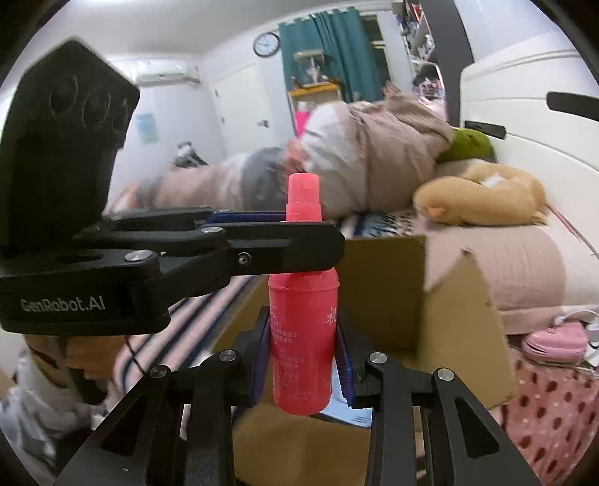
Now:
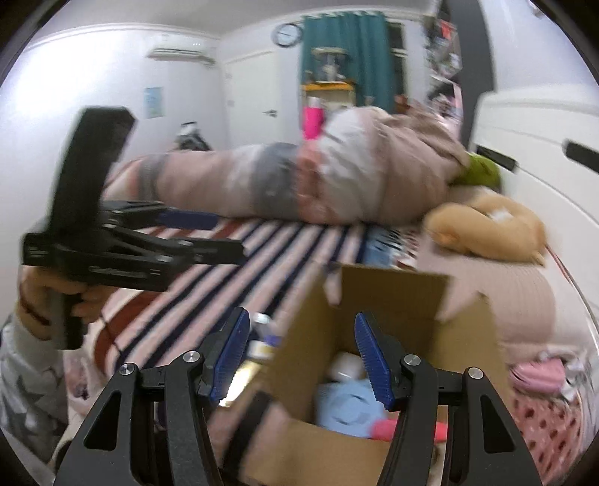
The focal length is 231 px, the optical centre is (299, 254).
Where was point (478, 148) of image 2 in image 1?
[466, 124]
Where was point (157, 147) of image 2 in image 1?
[156, 171]
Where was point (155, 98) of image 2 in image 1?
[148, 124]
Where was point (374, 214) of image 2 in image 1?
[364, 202]
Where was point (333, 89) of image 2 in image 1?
[319, 91]
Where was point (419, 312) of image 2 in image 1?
[400, 282]
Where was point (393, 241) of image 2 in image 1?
[388, 226]
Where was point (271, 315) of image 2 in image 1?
hidden
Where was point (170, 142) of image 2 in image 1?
[168, 165]
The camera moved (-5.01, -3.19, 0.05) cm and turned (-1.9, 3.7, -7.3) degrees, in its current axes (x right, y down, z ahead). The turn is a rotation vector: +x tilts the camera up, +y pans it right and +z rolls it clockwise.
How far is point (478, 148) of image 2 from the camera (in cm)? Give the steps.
Match in image 1: (466, 124)
Lens distortion: too large to triangulate
Depth ≈ 89.0 cm
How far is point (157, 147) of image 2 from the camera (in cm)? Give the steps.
Match in image 1: (156, 171)
Lens distortion: too large to triangulate
Depth ≈ 211.0 cm
